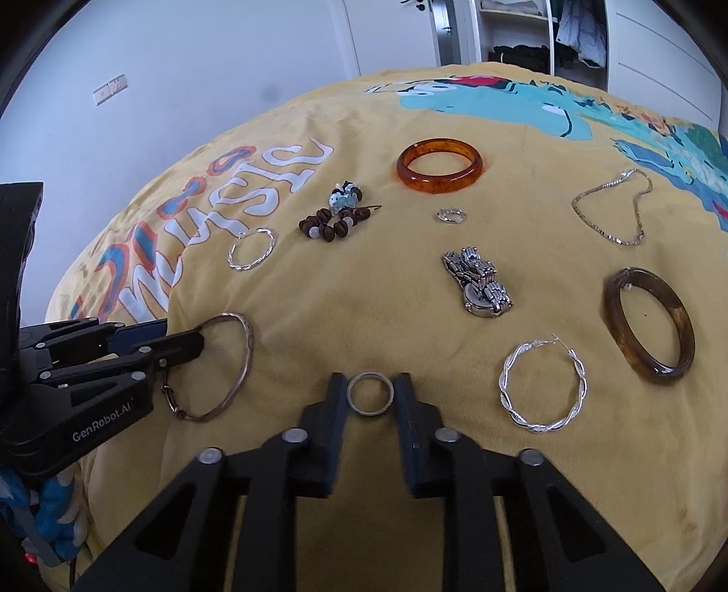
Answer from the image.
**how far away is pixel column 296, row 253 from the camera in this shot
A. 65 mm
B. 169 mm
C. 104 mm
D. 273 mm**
B.

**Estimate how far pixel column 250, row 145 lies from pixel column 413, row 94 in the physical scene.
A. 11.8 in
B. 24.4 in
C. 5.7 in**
A.

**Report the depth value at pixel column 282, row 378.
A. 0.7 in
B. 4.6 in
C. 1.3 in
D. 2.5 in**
B.

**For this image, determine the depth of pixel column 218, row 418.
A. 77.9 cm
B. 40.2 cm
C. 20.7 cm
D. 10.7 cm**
D.

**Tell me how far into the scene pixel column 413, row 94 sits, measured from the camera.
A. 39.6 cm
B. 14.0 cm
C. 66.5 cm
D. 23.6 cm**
A.

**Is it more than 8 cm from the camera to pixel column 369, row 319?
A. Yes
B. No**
A.

